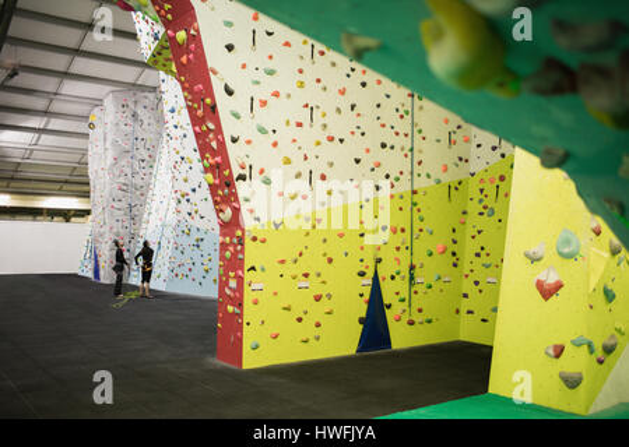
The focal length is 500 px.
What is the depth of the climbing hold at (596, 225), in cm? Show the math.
Endpoints: (591, 217), (599, 235)
Real size ~ 13.0 cm
Apparent size = sqrt((599 - 591)**2 + (235 - 217)**2) = 20 px
Distance from the camera = focal length * real size / apparent size = 500 * 13.0 / 20 = 325.0 cm
